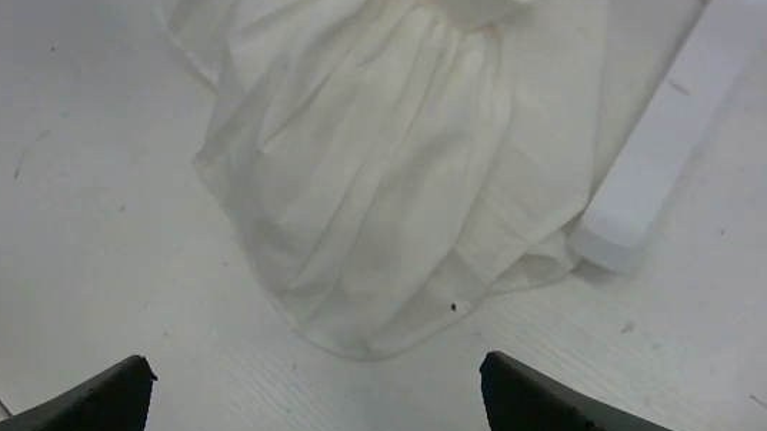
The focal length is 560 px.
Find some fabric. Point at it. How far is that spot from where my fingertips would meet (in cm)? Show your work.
Where the fingertips would meet: pixel (316, 355), depth ≈ 14.9 cm
Fabric: pixel (397, 157), depth ≈ 27.9 cm
Ahead = object depth - fingertip depth = 27.9 - 14.9 = 13.0 cm
Right of the fingertips ≈ 3.9 cm
Down from the fingertips ≈ -8.2 cm
Straight-line distance = sqrt(ahead^2 + right^2 + down^2) = sqrt(13.0^2 + 3.9^2 + (-8.2)^2) = 15.9 cm
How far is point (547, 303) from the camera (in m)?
0.29
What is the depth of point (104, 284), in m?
0.36
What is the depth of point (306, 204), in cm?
28.8
